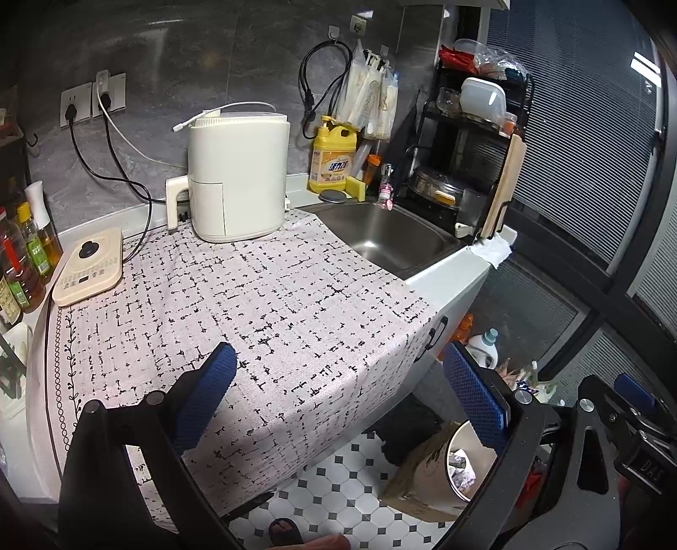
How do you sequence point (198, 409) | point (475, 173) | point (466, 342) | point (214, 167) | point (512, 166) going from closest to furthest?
point (198, 409) < point (214, 167) < point (512, 166) < point (475, 173) < point (466, 342)

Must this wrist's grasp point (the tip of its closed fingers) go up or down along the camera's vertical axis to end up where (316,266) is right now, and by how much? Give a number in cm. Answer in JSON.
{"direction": "up", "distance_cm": 4.3}

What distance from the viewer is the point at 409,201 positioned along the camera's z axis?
0.790 m

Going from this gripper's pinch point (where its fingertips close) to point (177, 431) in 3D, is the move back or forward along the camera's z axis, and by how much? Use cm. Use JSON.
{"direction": "back", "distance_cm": 7.2}

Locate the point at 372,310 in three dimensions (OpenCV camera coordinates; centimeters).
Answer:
(5.5, 6.3, 41.6)

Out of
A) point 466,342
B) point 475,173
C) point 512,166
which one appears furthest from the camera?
point 466,342

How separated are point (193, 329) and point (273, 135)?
359 mm

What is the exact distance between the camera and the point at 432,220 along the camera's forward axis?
743mm

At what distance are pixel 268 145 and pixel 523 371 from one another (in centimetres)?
110.4

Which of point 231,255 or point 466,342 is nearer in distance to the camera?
point 231,255

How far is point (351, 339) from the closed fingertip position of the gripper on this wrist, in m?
0.240

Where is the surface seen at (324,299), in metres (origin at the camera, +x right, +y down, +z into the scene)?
(-0.022, 0.046, 0.423)

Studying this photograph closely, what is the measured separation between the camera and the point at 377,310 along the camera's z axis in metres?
0.417

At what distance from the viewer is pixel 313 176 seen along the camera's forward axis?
2.531 feet

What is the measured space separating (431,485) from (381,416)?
584 mm

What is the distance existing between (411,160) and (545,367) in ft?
3.157

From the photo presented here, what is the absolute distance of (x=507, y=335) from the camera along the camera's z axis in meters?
0.870

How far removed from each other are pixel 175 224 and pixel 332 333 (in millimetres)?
416

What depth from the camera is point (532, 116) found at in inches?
22.70

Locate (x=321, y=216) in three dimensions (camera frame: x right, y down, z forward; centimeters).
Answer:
(-4.7, -15.4, 72.7)

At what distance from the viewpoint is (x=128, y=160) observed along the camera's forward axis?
423 millimetres

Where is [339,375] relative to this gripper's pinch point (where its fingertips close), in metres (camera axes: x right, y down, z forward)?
(0.001, 0.097, 0.182)

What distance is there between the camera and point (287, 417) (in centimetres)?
25.7

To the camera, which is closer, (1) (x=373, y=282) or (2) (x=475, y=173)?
(1) (x=373, y=282)

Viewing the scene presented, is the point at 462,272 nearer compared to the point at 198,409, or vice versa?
the point at 198,409

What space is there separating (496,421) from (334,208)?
2.370ft

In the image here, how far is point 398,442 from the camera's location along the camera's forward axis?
3.320 ft
